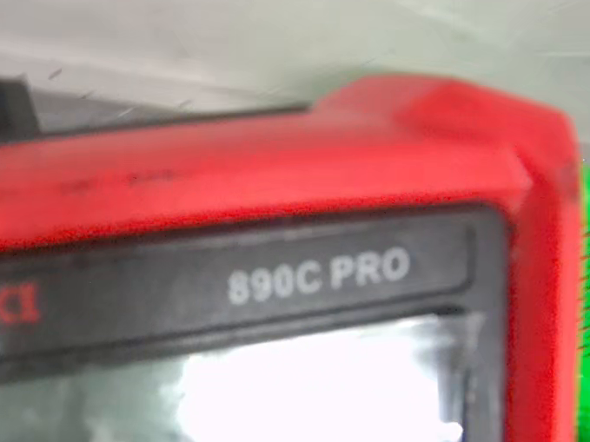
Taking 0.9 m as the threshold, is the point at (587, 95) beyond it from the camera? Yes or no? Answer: No.
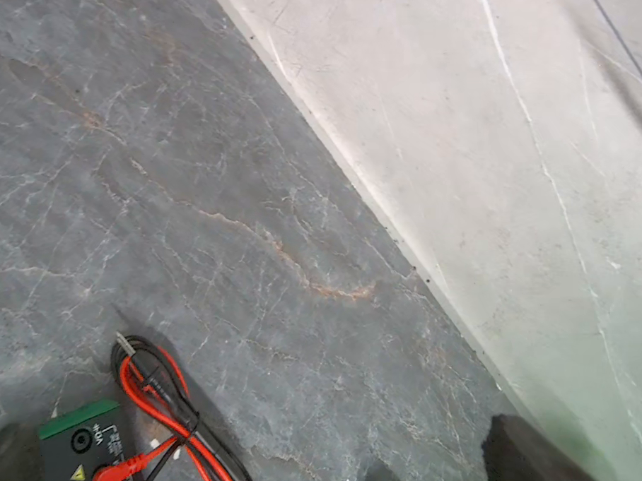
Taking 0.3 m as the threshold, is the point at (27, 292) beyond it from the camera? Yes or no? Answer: No.
